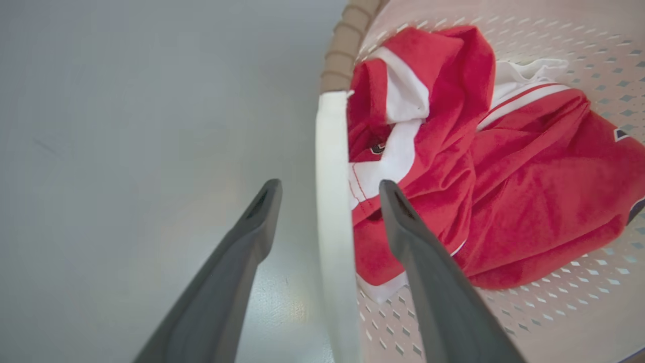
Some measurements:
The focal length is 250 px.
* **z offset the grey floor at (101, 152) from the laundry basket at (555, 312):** 1.3 in
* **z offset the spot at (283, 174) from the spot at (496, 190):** 1.7 in
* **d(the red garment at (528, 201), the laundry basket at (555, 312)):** 3.3 in
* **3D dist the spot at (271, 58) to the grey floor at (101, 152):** 6.5 in
